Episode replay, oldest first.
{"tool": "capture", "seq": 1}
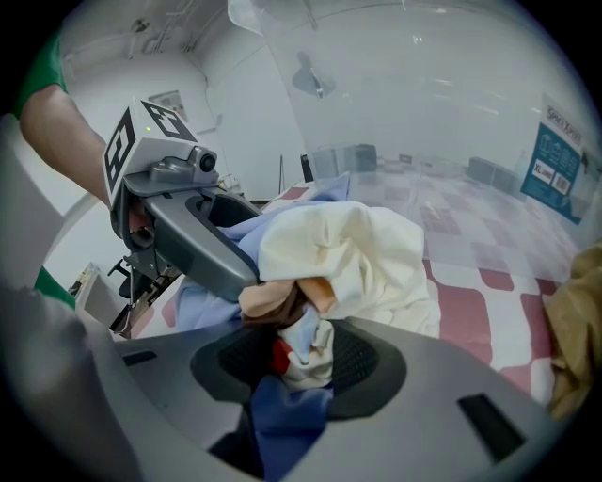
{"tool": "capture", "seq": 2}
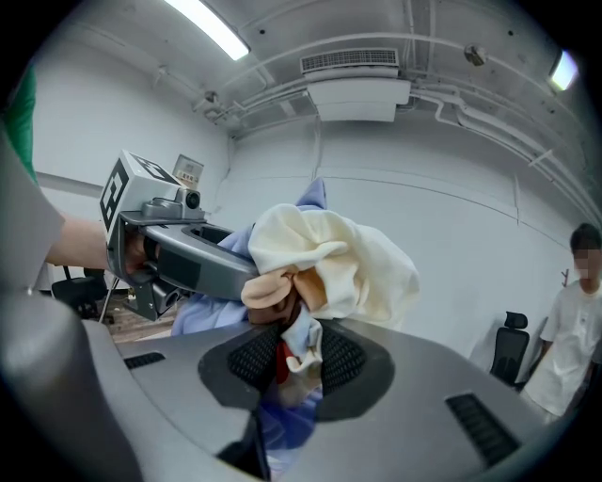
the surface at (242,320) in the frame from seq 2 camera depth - 0.1 metres
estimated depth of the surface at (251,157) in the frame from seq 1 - 1.8 metres
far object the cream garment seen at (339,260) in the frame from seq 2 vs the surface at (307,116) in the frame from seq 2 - The surface at (307,116) in the frame from seq 2
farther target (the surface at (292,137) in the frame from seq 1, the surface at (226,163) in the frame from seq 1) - The surface at (226,163) in the frame from seq 1
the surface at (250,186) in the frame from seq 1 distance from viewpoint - 2.2 metres
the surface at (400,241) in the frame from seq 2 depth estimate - 1.2 metres
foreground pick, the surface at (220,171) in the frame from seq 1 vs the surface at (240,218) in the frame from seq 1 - The surface at (240,218) in the frame from seq 1
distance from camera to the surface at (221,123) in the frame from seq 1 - 1.6 metres
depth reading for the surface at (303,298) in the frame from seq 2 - 0.1 metres
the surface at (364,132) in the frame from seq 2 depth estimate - 1.4 metres
